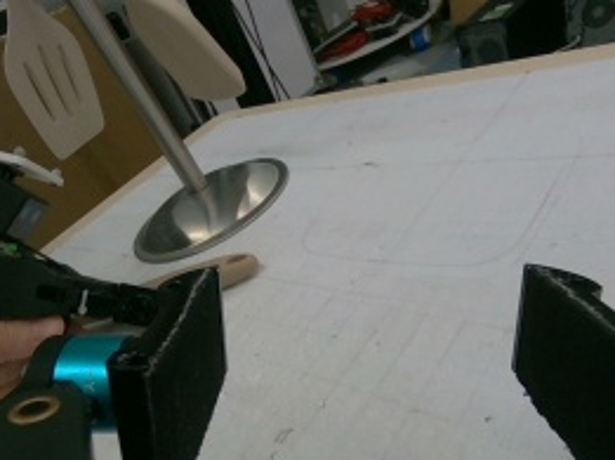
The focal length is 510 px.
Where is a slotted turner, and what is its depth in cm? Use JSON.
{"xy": [48, 76], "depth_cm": 38.5}
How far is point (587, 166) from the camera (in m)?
0.271
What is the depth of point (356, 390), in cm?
21.7
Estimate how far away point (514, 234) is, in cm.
25.3
